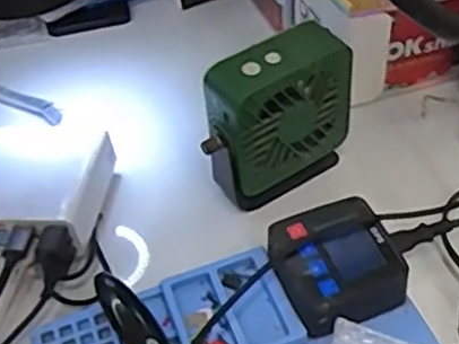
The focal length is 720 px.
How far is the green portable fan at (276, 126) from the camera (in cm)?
49.6
